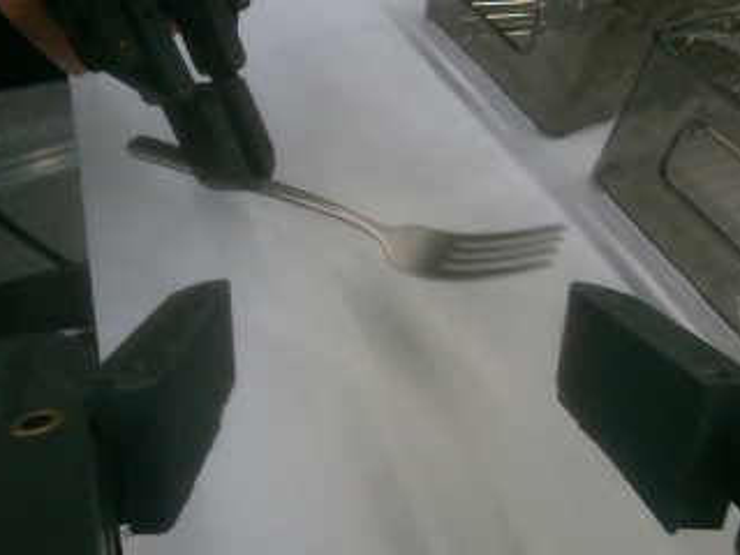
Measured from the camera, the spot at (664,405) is 74 millimetres away.
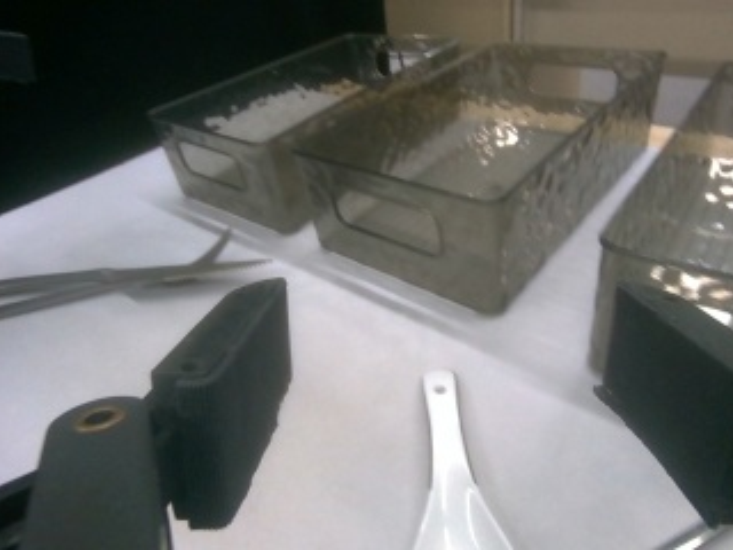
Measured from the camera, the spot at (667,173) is 268 millimetres away.
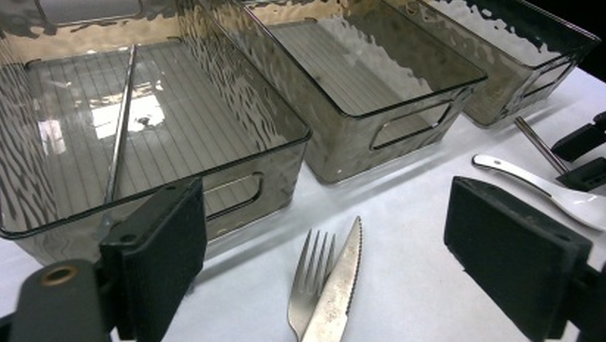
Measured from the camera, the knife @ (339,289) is 200 millimetres away.
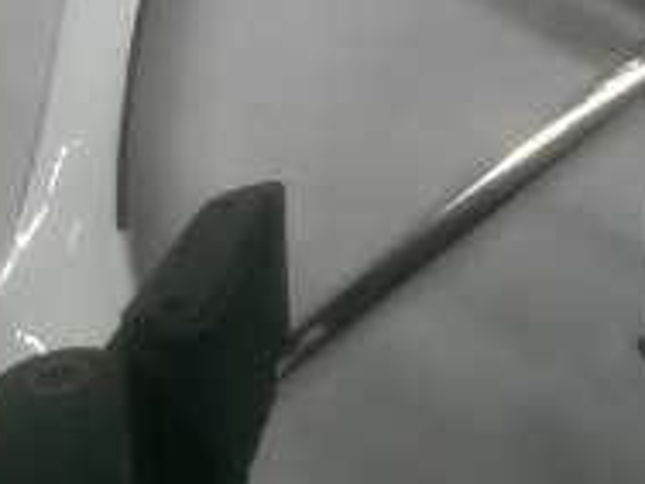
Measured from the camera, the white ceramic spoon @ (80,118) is 121 millimetres away.
